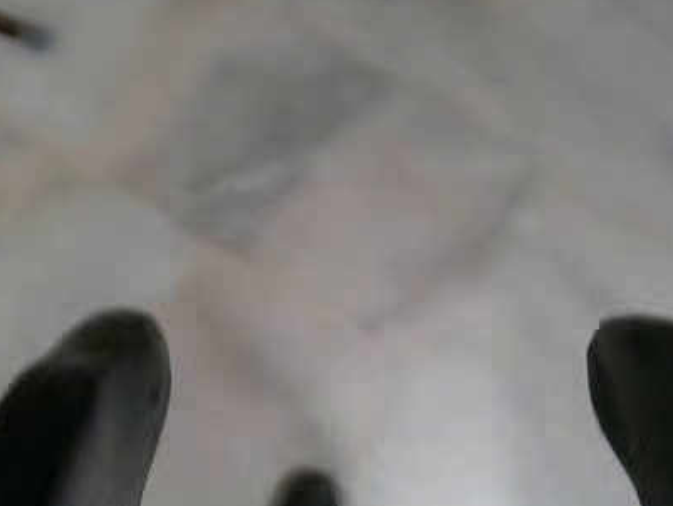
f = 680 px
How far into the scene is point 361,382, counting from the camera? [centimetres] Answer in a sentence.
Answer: From where the picture was taken, point 361,382 is about 67.1 cm away.
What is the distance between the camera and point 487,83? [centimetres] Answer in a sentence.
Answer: From where the picture was taken, point 487,83 is about 80.9 cm away.
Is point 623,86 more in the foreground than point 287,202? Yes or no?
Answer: No
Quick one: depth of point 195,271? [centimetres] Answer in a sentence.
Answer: Point 195,271 sits 69.5 cm from the camera.
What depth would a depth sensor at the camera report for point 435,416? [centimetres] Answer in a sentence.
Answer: Point 435,416 sits 66.5 cm from the camera.
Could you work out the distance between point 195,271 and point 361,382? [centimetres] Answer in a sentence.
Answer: Taking depth into account, point 195,271 and point 361,382 are 20.5 cm apart.
